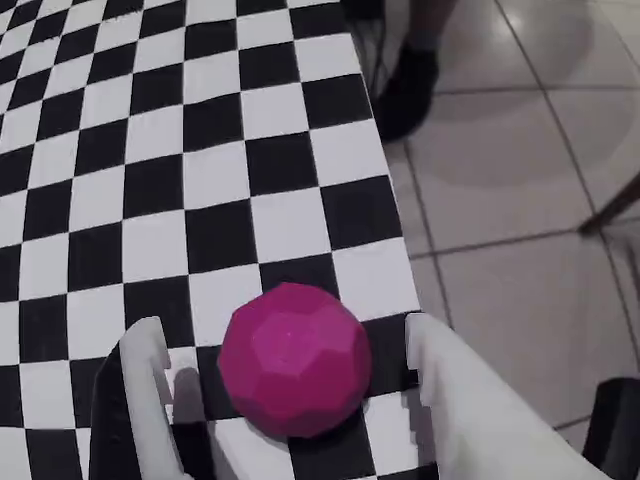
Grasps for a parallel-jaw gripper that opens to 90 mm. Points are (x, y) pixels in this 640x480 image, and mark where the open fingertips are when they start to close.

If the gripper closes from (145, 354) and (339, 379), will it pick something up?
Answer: No

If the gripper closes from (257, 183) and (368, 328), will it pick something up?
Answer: No

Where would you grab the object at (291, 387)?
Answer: [[194, 408], [409, 337]]

